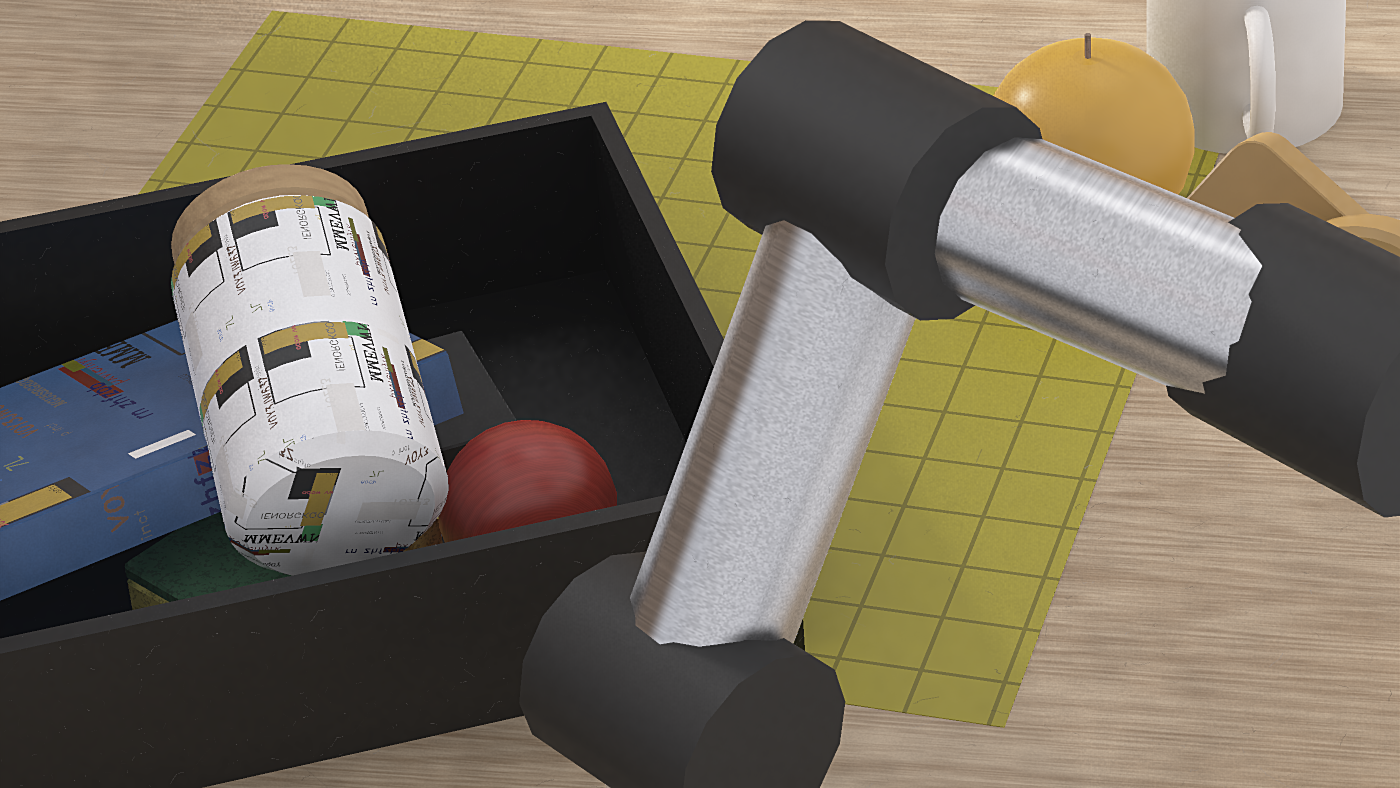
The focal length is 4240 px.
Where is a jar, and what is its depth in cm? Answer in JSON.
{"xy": [304, 372], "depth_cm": 143.1}
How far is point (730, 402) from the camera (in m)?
1.265
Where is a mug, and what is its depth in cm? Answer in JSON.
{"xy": [1253, 65], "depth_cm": 166.3}
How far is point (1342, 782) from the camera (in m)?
1.410
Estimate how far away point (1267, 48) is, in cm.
166.2
